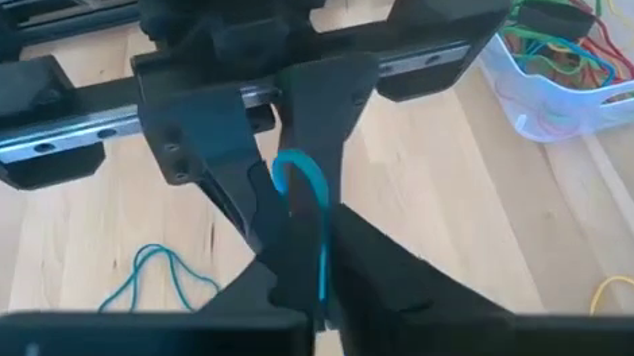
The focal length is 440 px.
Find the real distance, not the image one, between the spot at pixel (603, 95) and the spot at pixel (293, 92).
I get 28.1 centimetres.
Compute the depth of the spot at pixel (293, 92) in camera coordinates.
Somewhere near 13.4 centimetres.
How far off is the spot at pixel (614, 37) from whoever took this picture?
Close to 43.0 centimetres.
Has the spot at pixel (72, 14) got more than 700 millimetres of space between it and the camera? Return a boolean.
false
